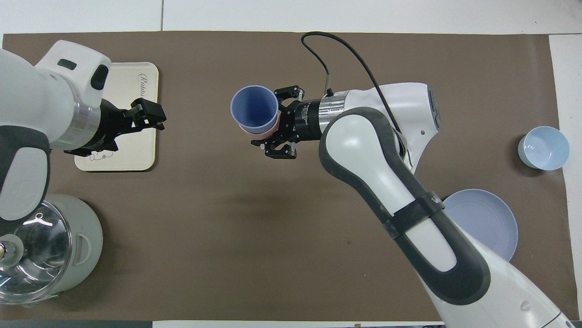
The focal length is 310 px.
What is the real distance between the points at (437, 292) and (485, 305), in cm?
4.4
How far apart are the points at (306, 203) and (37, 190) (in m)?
0.61
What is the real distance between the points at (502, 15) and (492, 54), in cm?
13.5
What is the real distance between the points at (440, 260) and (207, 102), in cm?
73.7
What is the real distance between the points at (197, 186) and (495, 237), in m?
0.81
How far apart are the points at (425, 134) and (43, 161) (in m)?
0.46
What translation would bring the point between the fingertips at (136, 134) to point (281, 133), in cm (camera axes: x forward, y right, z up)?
2.7, 26.0, 0.5
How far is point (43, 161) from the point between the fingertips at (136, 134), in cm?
26.3
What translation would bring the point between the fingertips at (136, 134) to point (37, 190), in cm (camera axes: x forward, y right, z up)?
-25.4, 2.9, -7.9
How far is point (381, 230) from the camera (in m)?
0.84
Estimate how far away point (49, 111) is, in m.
0.30
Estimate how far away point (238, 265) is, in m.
0.83
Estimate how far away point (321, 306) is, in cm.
81.3
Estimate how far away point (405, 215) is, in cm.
33.8
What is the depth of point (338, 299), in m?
0.82
